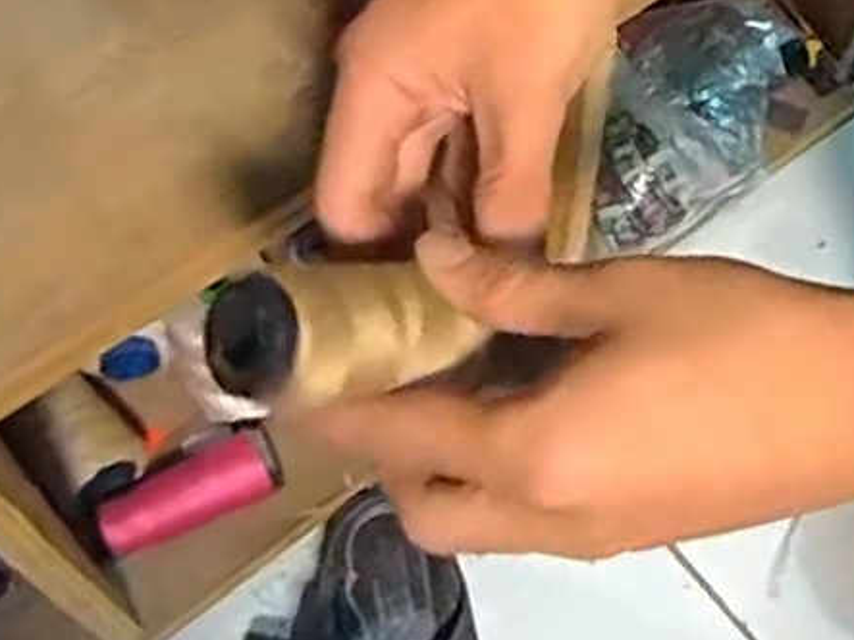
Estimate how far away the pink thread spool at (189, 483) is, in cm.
66.1
